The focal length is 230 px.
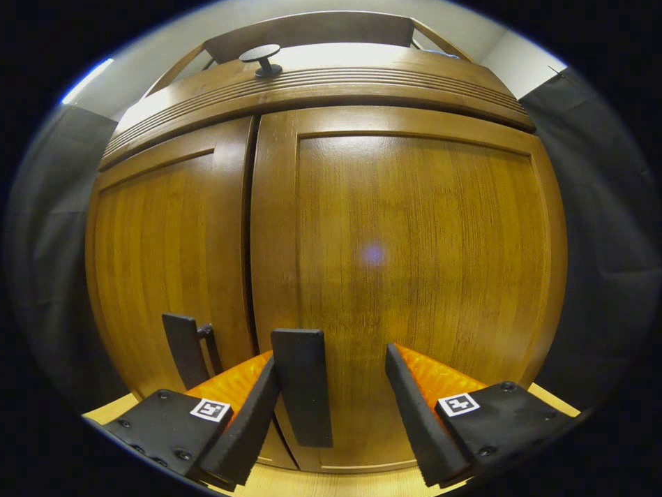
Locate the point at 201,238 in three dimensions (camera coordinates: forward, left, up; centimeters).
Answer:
(14.3, 9.4, 0.9)

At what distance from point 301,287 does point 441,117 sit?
0.173 metres

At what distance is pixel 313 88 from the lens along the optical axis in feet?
0.443

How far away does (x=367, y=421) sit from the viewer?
0.132m

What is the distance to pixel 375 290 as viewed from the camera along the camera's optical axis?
133 millimetres

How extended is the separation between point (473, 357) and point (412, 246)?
0.113m

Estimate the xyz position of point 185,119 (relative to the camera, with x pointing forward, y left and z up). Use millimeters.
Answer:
(144, 138, 141)

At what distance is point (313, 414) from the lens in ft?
0.369

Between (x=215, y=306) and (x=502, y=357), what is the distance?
235 millimetres

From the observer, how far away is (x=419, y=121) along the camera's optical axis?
0.419 feet

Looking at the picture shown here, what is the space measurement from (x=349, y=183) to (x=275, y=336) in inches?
4.48

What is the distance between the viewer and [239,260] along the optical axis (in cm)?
13.8

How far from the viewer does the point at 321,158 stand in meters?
0.135

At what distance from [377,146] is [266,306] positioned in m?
0.139

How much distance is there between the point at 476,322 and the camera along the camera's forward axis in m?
0.127

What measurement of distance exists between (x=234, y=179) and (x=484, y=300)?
20.1 centimetres

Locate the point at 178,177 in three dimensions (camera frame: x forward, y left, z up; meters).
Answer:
(0.147, 0.127, 0.069)

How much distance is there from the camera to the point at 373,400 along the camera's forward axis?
0.433ft
